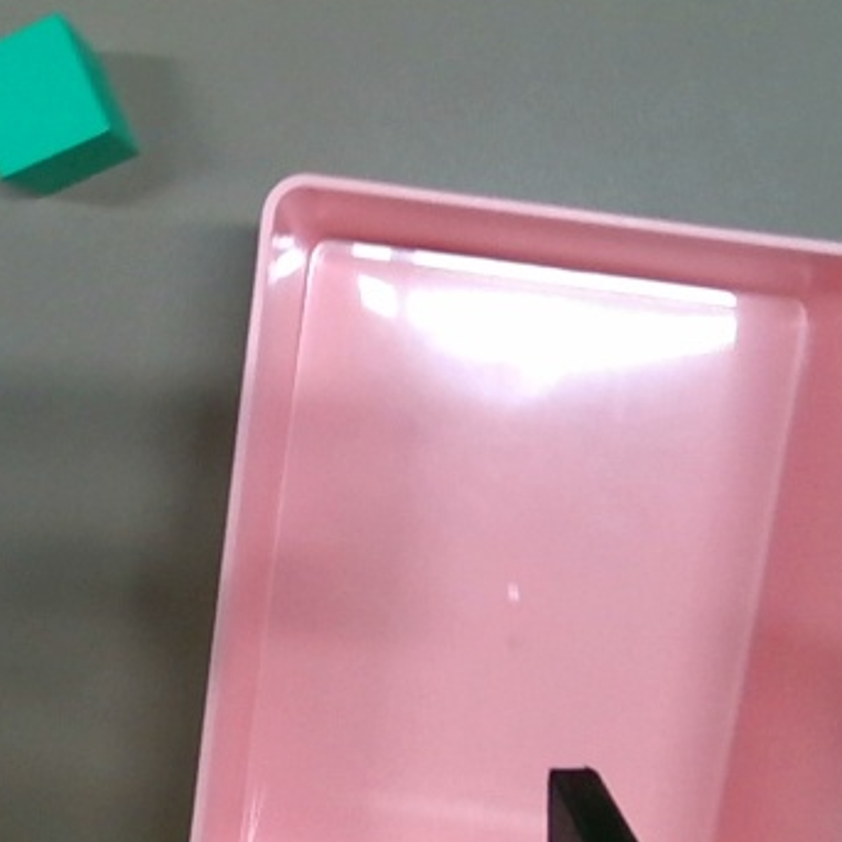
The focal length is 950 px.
- lateral and vertical end effector move to the pink tray at [590, 477]: 128 mm right, 12 mm up.
- the green cube at [35, 89] lateral position vs fingertips: 101 mm left.
- Fingers up or down in cam image for the green cube at [35, 89]: Up.
